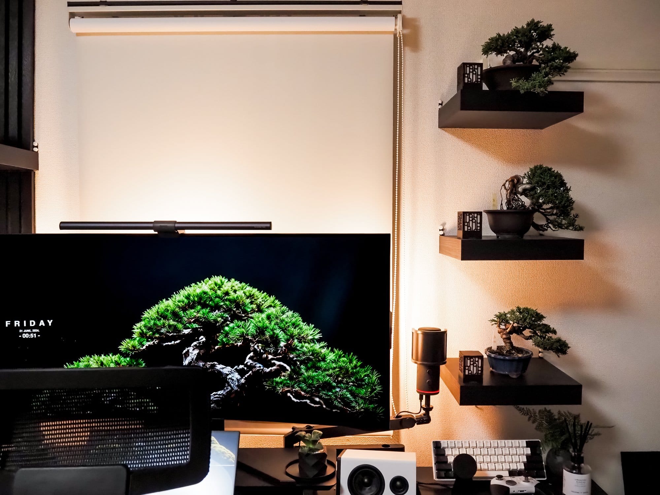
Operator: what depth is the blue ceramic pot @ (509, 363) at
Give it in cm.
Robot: 156.6 cm
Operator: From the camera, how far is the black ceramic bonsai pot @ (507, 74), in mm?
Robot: 1540 mm
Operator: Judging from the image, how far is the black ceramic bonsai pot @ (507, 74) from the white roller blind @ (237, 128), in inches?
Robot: 29.0 in
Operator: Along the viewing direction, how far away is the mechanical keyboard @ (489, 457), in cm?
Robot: 156.9 cm
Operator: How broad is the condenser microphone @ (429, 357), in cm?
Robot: 8.8 cm
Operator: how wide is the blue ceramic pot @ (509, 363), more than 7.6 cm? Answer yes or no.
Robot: yes
